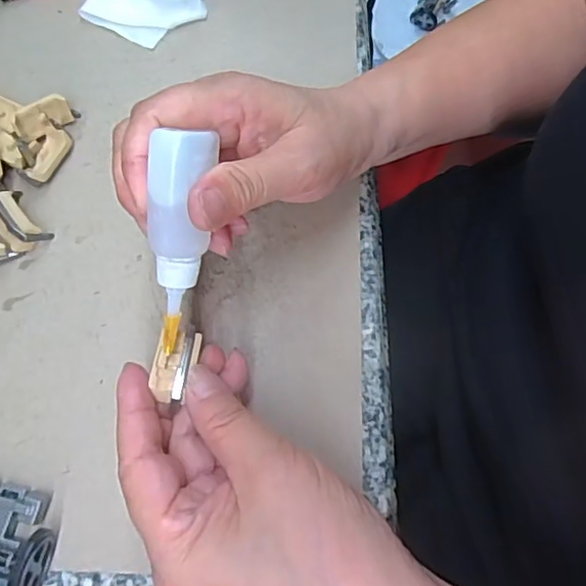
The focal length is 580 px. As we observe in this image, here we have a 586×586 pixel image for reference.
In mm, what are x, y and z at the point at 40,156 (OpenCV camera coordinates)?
(-138, -76, 315)

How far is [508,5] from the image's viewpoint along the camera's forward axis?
309 mm

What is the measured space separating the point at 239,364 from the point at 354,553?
86 millimetres

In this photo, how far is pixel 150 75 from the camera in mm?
337

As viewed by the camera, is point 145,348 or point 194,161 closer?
point 194,161

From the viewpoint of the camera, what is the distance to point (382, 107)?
26.9cm

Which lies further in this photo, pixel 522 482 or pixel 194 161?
pixel 522 482

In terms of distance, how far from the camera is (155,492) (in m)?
0.222

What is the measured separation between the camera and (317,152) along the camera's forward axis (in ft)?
0.765

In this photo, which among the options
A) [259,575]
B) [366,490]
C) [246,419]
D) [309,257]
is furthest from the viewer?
[309,257]

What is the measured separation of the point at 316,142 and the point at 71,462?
0.594 ft

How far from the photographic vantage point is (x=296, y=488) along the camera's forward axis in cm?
21.9

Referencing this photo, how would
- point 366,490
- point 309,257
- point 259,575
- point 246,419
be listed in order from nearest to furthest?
1. point 259,575
2. point 246,419
3. point 366,490
4. point 309,257

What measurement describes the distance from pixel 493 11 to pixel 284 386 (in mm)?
236

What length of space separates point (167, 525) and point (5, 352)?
13.7 cm

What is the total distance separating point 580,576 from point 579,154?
8.62 inches

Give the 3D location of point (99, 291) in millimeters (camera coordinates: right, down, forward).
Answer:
(-98, -3, 303)

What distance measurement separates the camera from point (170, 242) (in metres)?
0.224

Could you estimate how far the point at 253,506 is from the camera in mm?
216

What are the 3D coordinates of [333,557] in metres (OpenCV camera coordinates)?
(0.014, 0.085, 0.210)

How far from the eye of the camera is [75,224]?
1.022 ft

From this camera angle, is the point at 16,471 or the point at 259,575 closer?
the point at 259,575

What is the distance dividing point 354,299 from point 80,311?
0.138 metres
